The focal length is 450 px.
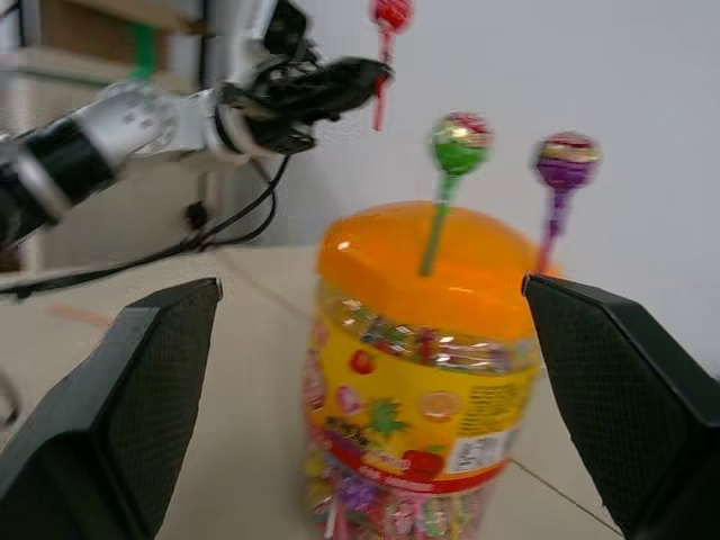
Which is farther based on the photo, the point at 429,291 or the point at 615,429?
the point at 429,291

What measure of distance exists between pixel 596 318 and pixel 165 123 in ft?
1.02

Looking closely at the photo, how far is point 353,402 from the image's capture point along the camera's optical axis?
0.737 feet

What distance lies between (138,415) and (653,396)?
0.07 metres

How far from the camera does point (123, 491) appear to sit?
0.06m

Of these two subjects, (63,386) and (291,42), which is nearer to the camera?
(63,386)

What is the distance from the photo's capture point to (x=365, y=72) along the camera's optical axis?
0.925 ft

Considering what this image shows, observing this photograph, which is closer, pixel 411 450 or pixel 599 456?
pixel 599 456

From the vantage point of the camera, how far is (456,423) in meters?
0.21

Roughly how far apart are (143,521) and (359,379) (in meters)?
0.16

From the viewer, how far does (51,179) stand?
27.8cm

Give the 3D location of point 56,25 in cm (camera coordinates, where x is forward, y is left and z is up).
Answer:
(84.5, 57.2, 47.1)

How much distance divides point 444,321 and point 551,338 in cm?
10.6

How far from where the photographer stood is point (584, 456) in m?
0.08

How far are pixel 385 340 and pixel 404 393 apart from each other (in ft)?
0.09

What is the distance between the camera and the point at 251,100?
0.31 m

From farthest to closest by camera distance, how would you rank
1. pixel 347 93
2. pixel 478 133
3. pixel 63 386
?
pixel 347 93
pixel 478 133
pixel 63 386

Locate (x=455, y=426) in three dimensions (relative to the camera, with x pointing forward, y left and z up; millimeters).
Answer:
(211, -49, -76)

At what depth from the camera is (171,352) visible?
0.07 metres

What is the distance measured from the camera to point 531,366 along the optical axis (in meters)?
0.21

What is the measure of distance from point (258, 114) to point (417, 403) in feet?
0.74

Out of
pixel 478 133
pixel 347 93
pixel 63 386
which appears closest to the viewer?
pixel 63 386

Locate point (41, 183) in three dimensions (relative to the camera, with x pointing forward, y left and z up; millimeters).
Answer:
(276, 196, 54)
